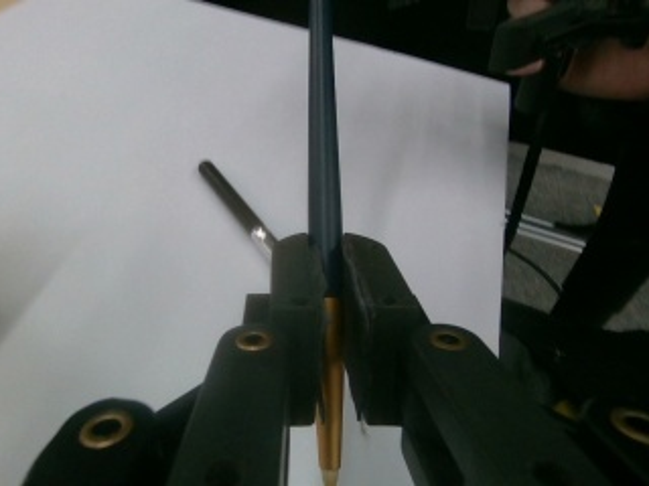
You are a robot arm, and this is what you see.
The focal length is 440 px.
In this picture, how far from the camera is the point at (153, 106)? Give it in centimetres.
35.0 cm

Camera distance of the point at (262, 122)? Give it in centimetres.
36.1 cm

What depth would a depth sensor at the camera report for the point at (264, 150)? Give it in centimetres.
33.9 cm

